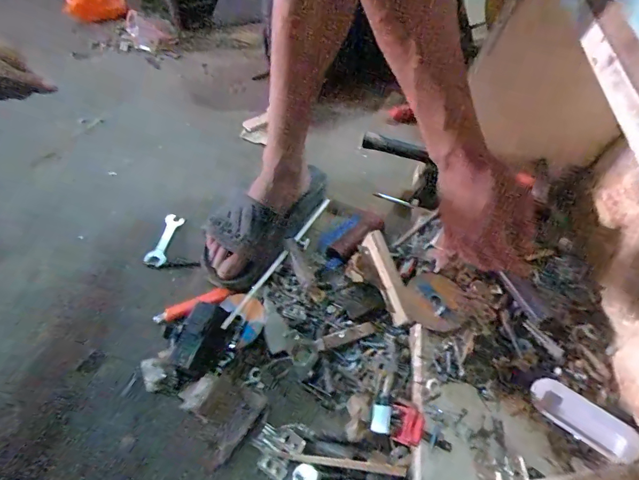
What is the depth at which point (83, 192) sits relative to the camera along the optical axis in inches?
34.10

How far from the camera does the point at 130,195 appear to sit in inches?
36.17

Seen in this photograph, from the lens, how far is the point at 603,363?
49.0 cm

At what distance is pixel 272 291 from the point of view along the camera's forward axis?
0.572 m

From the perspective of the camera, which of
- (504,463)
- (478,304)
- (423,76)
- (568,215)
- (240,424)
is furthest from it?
(568,215)

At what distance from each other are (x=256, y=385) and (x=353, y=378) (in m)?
0.119

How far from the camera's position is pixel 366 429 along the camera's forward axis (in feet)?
1.503

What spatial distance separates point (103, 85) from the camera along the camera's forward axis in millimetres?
1093

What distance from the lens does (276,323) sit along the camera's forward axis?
1.759 feet

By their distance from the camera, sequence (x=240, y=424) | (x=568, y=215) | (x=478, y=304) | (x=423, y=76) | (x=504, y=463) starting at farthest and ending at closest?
(x=568, y=215) > (x=478, y=304) > (x=240, y=424) > (x=504, y=463) > (x=423, y=76)

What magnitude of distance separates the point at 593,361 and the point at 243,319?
437 mm

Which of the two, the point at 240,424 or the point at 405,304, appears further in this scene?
the point at 405,304

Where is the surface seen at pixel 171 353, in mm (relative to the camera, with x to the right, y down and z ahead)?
(-184, 142, 514)

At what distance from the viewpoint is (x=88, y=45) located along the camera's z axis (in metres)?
0.997

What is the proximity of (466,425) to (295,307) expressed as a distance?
25.3 cm

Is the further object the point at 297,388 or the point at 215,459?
the point at 297,388

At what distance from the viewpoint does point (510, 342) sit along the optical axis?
0.507 meters

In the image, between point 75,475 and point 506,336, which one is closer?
point 75,475

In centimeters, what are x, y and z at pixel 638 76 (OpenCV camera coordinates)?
(19.5, -10.0, 24.9)

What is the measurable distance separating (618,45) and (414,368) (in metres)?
0.363

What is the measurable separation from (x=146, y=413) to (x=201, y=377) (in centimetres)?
7.0

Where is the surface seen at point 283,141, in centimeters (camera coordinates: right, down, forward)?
(-5.0, -13.9, 58.2)

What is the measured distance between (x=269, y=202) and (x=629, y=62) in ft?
1.418
